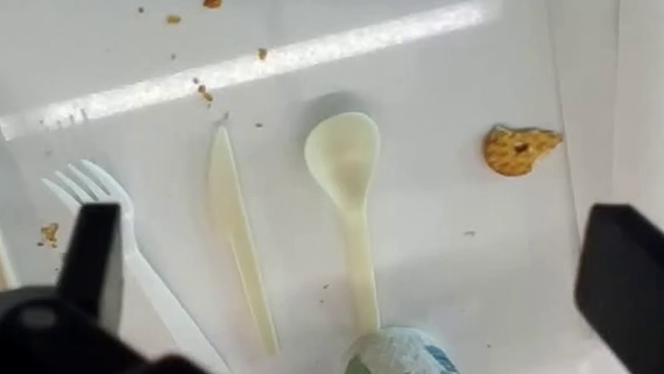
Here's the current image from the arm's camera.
Depth to the spot at pixel (278, 69), please.
387 mm or so.
Which one is closer to the lens, the spot at pixel (248, 47) or the spot at pixel (429, 245), in this image?
The spot at pixel (248, 47).
Tell me how far into the scene the spot at pixel (520, 252) sits, measured from the camera.
Its depth is about 479 mm.
Is the gap between the camera and the spot at pixel (209, 354) smaller than 200 mm?
nope
What's the straight distance from the spot at pixel (429, 245) over to the spot at pixel (209, 354)?
~131 mm
How far into the scene is the spot at pixel (292, 287), counting from the camera?
Looks like 454 mm.
Looking at this photo, what's the depth of the spot at pixel (238, 330)?
461 mm.
